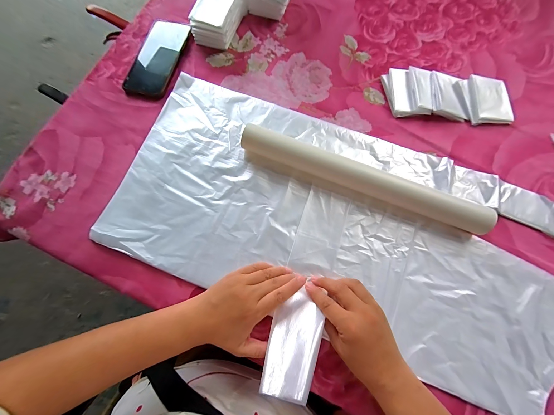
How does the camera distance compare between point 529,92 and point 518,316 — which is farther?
point 529,92

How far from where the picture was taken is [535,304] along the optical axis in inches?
12.15

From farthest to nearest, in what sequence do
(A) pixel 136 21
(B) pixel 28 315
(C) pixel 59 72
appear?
(C) pixel 59 72 → (B) pixel 28 315 → (A) pixel 136 21

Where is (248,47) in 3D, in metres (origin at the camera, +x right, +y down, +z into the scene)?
(-0.052, -0.293, 0.429)

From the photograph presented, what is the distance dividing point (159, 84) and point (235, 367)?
0.47 m

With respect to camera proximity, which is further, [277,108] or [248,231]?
[277,108]

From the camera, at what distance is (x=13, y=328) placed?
0.83m

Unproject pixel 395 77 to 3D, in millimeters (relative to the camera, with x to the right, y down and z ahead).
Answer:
(202, -221, 397)

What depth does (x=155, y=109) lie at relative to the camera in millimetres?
395

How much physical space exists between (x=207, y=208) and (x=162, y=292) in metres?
0.13

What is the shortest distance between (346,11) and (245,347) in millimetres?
587

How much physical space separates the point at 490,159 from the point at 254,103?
1.264ft

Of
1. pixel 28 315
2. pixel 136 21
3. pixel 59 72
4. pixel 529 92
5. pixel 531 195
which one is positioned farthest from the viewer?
pixel 59 72

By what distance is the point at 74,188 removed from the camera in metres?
0.37

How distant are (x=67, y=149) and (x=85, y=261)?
0.19 m

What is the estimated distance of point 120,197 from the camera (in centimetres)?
35.5

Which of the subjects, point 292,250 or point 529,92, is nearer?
point 292,250

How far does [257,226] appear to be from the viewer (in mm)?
340

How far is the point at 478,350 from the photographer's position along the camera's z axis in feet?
0.98

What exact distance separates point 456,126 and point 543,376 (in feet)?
1.17

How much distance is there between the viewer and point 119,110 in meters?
0.41

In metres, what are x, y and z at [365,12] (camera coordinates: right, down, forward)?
(0.169, -0.372, 0.446)

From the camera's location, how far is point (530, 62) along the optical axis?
41.6 centimetres
